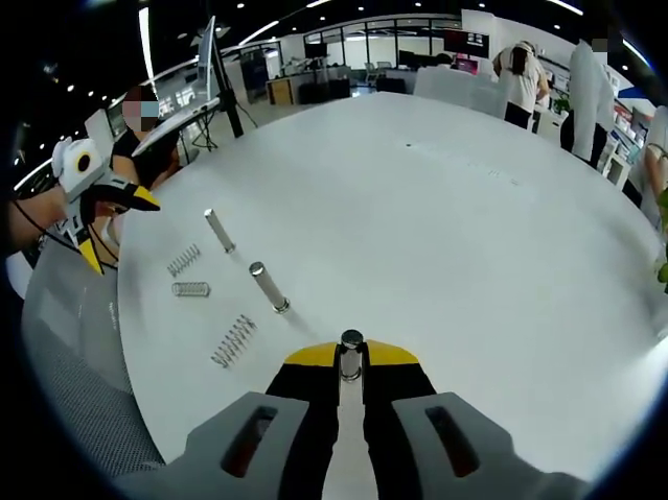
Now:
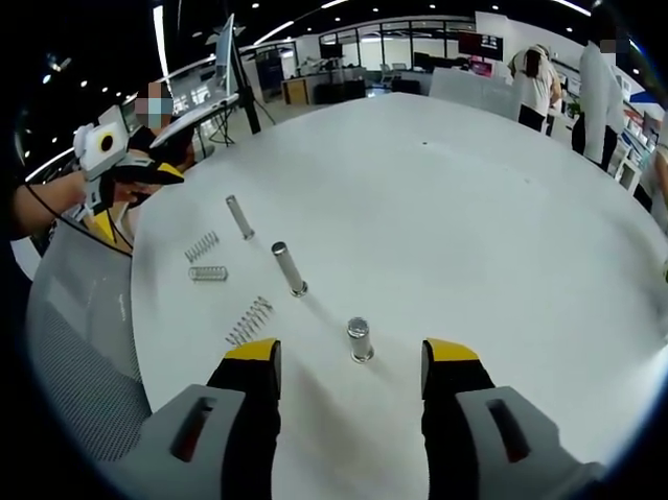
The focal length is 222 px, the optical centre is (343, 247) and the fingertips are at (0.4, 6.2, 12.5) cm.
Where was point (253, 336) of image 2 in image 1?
[238, 354]
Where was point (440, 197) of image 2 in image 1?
[426, 203]
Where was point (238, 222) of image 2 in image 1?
[219, 236]
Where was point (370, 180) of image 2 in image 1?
[353, 186]
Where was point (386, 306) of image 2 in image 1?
[370, 318]
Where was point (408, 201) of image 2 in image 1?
[392, 208]
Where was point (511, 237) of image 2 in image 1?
[500, 243]
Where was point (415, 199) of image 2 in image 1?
[400, 206]
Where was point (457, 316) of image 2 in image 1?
[443, 326]
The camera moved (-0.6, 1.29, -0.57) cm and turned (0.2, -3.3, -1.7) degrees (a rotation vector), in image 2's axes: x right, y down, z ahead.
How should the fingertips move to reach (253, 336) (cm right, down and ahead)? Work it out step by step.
Same point in image 1: (238, 354)
Lens distortion: too large to triangulate
Depth ≈ 16.8 cm
Right of the camera ≈ -7.7 cm
Down from the camera ≈ 7.7 cm
Offset = (right, down, depth) − fingertips = (-7.7, 7.7, 16.8) − (0.4, 6.2, 12.5) = (-8.1, 1.5, 4.3) cm
Would closing now pinch that exact spot? no
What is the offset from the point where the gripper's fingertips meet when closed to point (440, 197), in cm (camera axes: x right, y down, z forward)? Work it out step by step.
Same point in image 1: (426, 203)
Lens distortion: small
With the camera's turn undone = (426, 203) rotated by (-0.2, 3.3, 1.7) degrees = (442, 205)
Disparity in y = 205 − 197 = 8 px, too small to triangulate
Depth ≈ 26.8 cm
Right of the camera ≈ 12.8 cm
Down from the camera ≈ -6.5 cm
Offset = (right, down, depth) − fingertips = (12.8, -6.5, 26.8) − (0.4, 6.2, 12.5) = (12.4, -12.7, 14.3) cm
Would closing now pinch that exact spot? no
